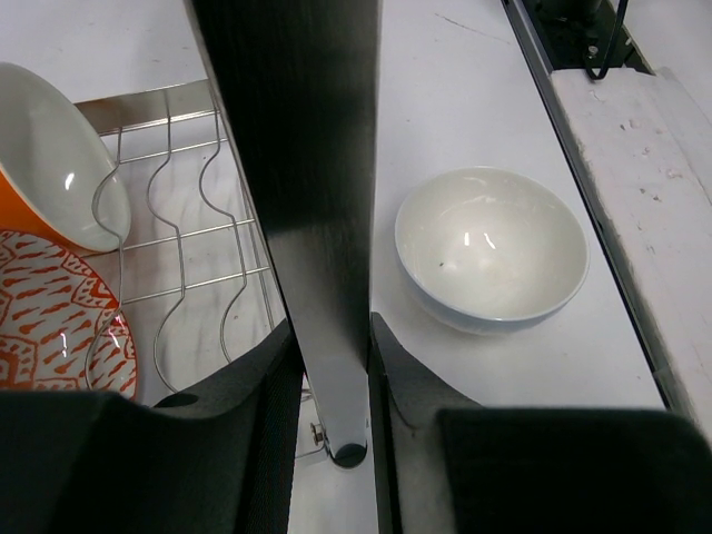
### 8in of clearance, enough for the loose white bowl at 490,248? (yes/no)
Yes.

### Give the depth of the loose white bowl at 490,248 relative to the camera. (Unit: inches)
It's roughly 12.8in from the lens.

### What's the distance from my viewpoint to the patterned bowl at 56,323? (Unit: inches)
I'd say 10.4in.

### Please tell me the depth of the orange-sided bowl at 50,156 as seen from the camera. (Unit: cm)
Somewhere near 30.4cm.

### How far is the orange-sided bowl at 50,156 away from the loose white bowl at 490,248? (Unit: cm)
Approximately 32.3cm.

